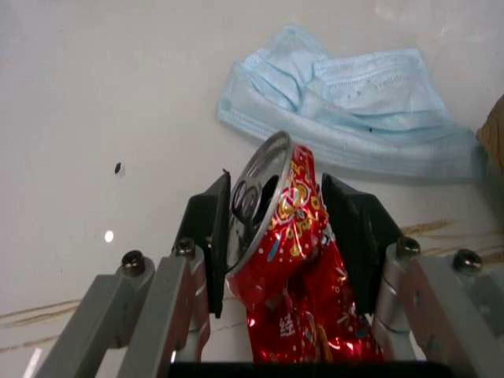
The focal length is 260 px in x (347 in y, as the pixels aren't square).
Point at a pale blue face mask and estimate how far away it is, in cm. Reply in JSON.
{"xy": [368, 112], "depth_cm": 16.7}
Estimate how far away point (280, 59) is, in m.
0.186
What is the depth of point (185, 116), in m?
0.172
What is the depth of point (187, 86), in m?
0.183
